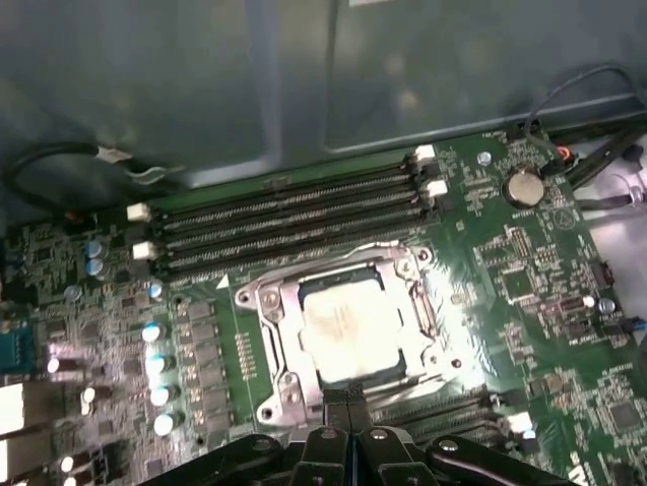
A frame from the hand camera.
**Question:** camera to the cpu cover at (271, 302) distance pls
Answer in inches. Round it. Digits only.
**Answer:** 8

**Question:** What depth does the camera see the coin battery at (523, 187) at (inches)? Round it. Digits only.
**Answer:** 9

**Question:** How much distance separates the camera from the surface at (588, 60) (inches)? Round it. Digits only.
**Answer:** 8

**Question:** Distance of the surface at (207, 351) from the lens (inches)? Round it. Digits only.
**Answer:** 7

